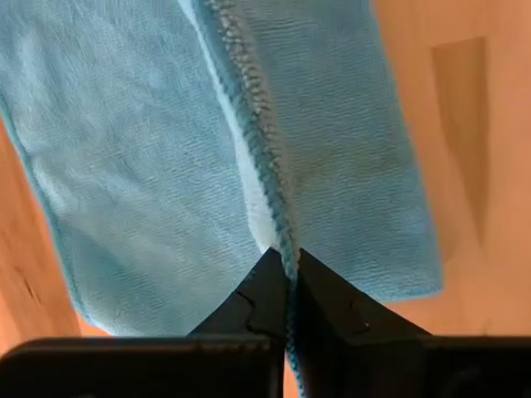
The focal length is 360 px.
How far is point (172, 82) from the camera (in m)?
0.186
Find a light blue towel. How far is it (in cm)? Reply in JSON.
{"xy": [99, 67], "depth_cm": 18.7}
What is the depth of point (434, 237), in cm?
19.8
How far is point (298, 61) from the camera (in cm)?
19.0
